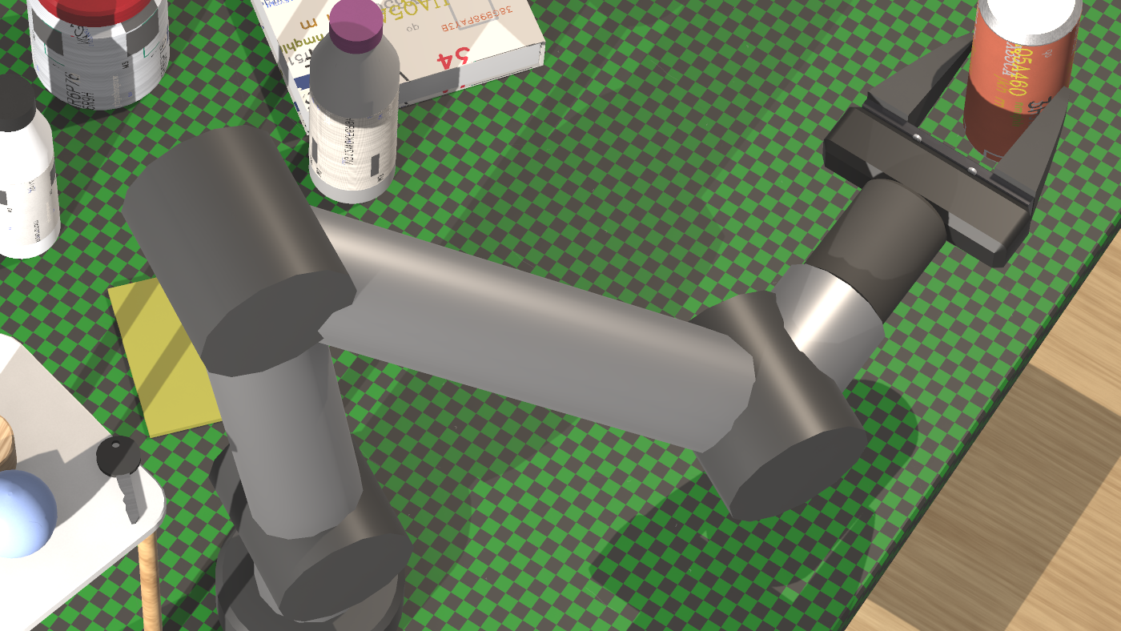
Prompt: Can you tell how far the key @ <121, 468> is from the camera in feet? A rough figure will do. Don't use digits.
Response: six feet

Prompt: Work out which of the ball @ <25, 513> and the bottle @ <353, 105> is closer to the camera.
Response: the ball

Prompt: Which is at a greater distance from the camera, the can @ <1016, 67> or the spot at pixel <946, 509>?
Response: the spot at pixel <946, 509>

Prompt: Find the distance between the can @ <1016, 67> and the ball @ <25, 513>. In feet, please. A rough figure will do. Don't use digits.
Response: two feet

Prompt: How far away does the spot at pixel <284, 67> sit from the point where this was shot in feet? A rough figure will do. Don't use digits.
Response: eight feet

